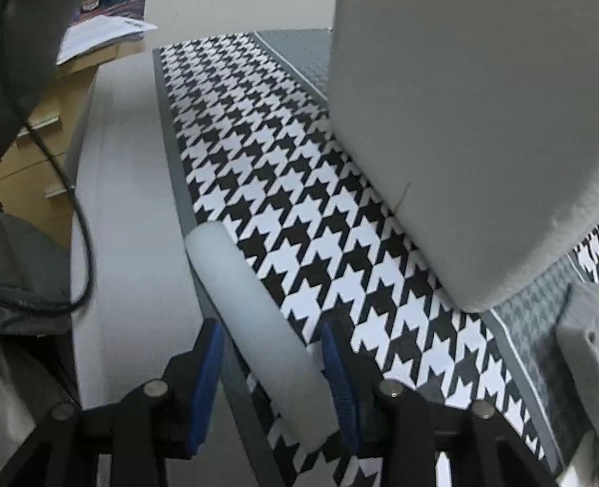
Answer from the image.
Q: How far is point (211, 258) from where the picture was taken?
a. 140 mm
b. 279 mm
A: a.
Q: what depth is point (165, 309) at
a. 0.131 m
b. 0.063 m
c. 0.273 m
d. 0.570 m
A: a.
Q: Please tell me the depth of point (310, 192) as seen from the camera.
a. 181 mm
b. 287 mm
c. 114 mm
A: a.
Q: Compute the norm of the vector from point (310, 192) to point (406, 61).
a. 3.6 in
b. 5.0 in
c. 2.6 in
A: a.
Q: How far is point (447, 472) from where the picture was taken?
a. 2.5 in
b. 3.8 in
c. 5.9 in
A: b.
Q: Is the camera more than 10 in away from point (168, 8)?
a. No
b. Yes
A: b.
